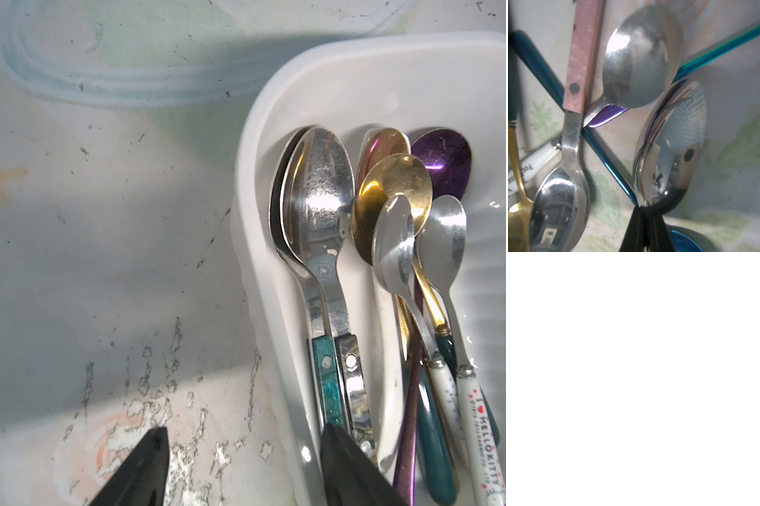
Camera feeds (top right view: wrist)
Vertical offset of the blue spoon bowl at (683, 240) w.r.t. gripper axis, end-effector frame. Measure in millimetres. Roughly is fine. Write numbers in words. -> Down: nineteen millimetres
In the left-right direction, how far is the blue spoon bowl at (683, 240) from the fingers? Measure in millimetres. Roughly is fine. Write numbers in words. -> Right: twenty-eight millimetres
